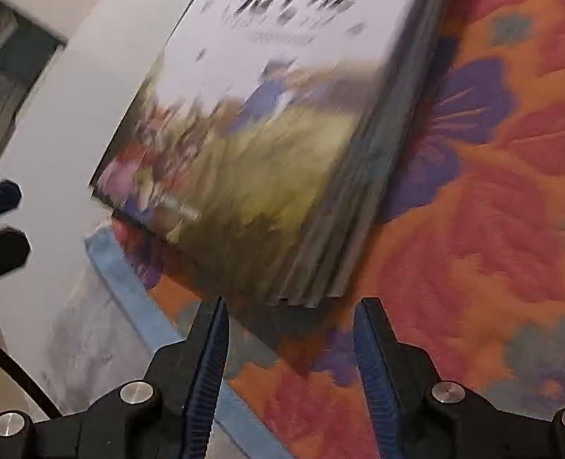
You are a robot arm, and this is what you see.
depth of the point at column 358, row 129	18.5 cm
depth of the point at column 229, row 128	22.0 cm
the point at column 229, row 361 depth estimate	22.6 cm
the point at column 489, row 89 depth value	19.0 cm
the point at column 357, row 53 depth (from camera)	19.0 cm
camera-to-point at column 450, row 307 distance	17.6 cm
measured distance the point at column 489, row 89 to the point at column 229, row 128	13.4 cm
camera-to-point at column 3, row 258 distance	15.0 cm
